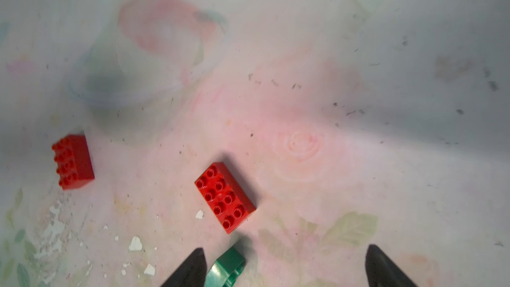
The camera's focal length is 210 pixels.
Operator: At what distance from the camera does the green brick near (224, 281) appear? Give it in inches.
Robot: 7.9 in
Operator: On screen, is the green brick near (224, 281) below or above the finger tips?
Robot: below
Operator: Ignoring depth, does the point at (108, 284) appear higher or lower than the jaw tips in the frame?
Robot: lower
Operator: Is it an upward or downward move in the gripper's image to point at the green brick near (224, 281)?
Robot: down
